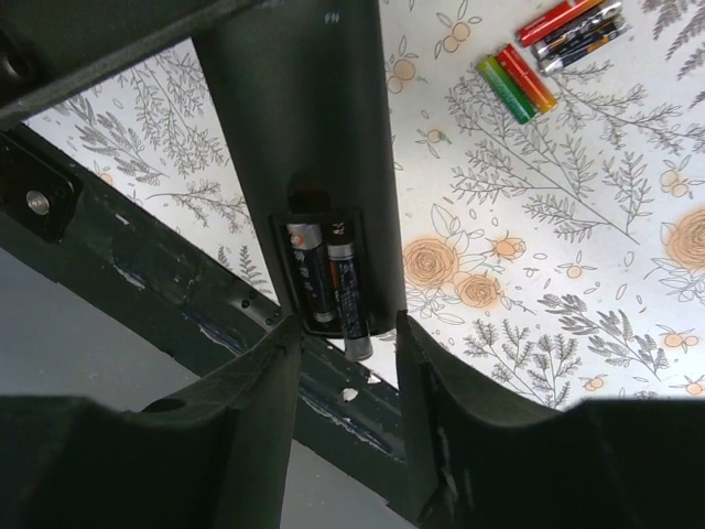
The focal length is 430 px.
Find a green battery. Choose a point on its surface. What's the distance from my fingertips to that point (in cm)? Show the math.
Where the fingertips would meet: pixel (348, 325), depth: about 14.9 cm
Green battery: pixel (492, 72), depth: about 23.9 cm
Ahead = object depth - fingertip depth = 23.9 - 14.9 = 9.0 cm
Right of the fingertips: about 7.9 cm
Down from the fingertips: about -12.9 cm
Straight-line distance = sqrt(ahead^2 + right^2 + down^2) = sqrt(9.0^2 + 7.9^2 + (-12.9)^2) = 17.6 cm
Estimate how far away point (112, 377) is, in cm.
43.6
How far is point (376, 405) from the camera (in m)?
0.384
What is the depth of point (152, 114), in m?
0.298
